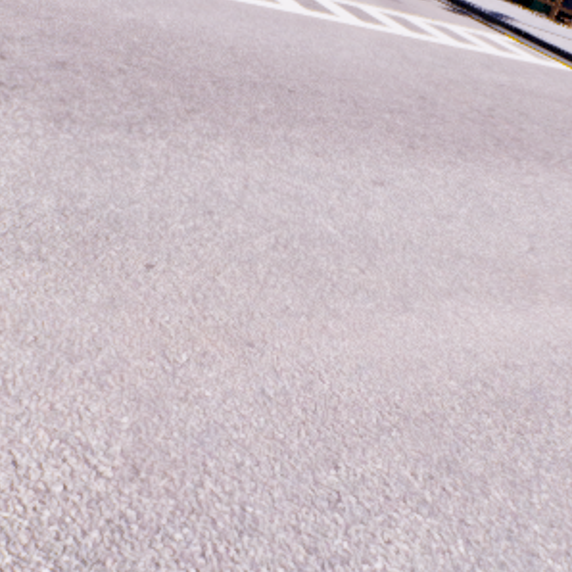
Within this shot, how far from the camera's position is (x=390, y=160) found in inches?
274

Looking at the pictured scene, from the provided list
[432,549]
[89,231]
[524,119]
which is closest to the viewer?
[432,549]

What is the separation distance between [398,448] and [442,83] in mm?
9151

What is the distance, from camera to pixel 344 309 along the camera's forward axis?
167 inches

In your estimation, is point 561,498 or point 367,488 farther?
point 561,498

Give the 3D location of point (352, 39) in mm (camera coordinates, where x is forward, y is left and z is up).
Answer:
(12086, -1333, 4790)

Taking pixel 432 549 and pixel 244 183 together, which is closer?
pixel 432 549

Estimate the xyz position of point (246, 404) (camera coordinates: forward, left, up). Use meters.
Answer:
(3.28, 0.20, -0.63)

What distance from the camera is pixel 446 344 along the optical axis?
419 centimetres

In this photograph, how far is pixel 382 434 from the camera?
3318 millimetres

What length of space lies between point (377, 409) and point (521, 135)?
24.0 feet

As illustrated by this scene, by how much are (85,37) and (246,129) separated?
278 centimetres

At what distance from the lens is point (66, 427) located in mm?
2887

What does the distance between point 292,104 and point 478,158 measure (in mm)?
2482

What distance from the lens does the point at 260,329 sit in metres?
3.84

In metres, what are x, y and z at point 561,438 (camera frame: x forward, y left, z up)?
(3.64, -1.69, -0.94)

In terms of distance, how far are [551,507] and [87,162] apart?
13.8 feet

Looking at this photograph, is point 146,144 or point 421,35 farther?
point 421,35

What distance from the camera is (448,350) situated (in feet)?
13.6

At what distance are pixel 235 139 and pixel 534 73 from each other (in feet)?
35.6

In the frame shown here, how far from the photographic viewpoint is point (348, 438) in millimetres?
3235

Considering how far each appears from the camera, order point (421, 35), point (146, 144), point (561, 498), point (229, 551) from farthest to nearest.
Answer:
point (421, 35) > point (146, 144) > point (561, 498) > point (229, 551)

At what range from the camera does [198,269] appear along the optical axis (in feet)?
13.8
